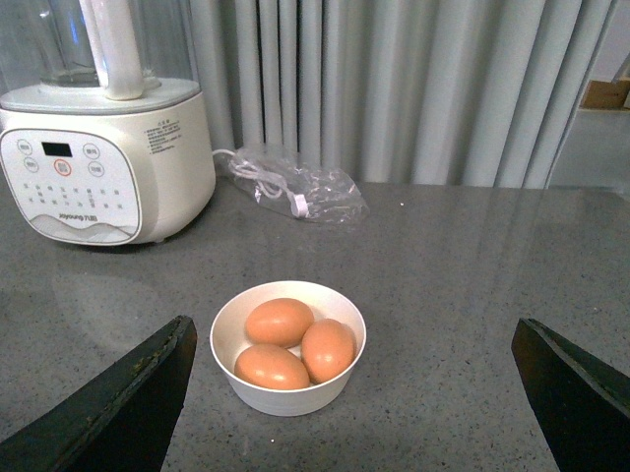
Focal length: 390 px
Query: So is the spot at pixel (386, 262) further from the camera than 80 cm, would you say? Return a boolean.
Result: false
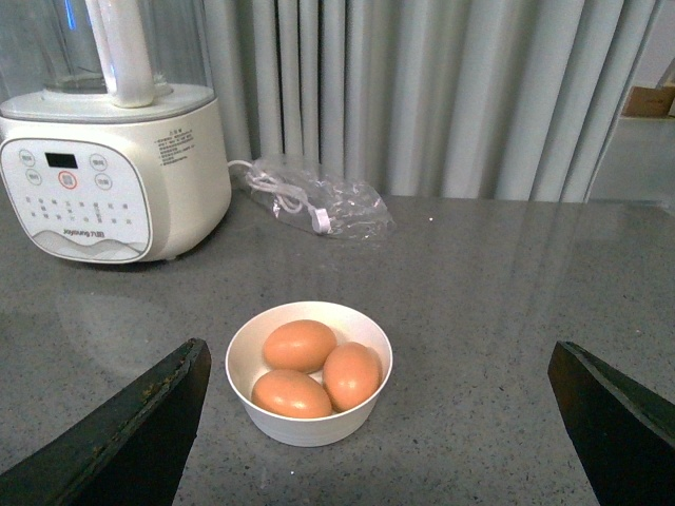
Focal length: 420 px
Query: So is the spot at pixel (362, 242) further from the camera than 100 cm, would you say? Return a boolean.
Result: false
